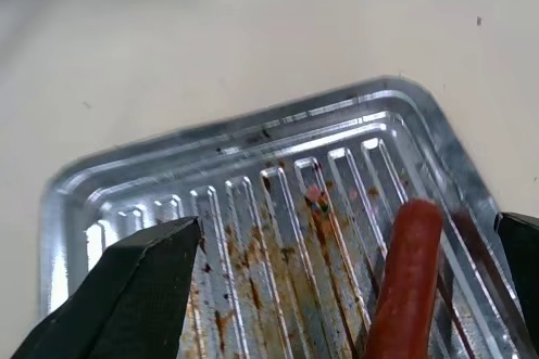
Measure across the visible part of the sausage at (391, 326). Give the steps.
Real size ≈ 1.7 cm
Edge pixels: (370, 324), (430, 330)
Size in the image = sqrt((430 - 370)^2 + (330 - 324)^2) = 60 px
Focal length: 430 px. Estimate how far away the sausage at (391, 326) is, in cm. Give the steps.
Depth = focal length * real size / size in the image = 430 * 1.7 / 60 = 12.2 cm
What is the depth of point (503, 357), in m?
0.129
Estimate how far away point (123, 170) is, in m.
0.161
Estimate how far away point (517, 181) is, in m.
0.161
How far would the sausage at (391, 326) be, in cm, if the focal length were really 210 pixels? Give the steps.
Depth = focal length * real size / size in the image = 210 * 1.7 / 60 = 6.0 cm
